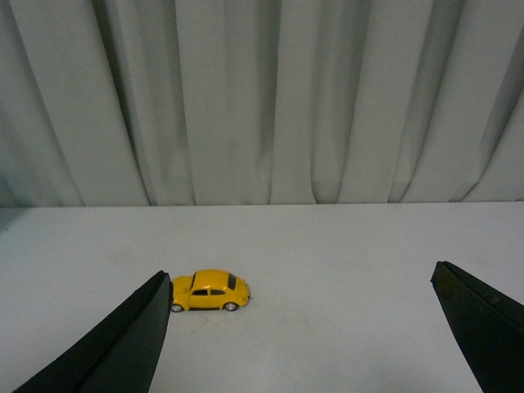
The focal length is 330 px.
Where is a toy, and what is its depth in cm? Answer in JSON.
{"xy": [211, 290], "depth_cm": 36.0}
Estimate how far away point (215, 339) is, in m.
0.376
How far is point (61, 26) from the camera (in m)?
0.403
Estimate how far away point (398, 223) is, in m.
0.581
